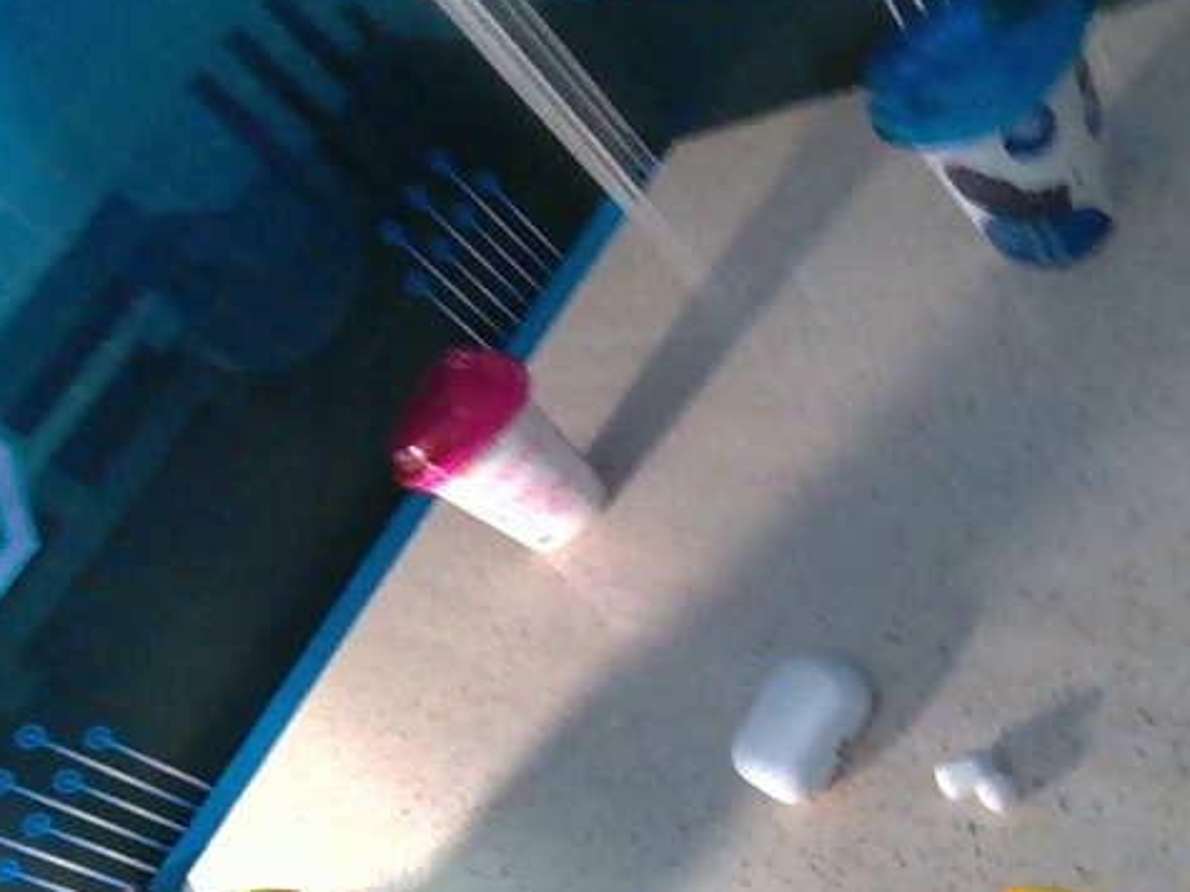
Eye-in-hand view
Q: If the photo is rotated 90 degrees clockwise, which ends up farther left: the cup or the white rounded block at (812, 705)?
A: the white rounded block
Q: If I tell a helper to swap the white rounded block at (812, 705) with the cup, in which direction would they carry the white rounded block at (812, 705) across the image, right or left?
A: left
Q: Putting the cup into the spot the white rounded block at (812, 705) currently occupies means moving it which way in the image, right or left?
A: right
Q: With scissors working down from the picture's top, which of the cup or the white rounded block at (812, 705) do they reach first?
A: the cup
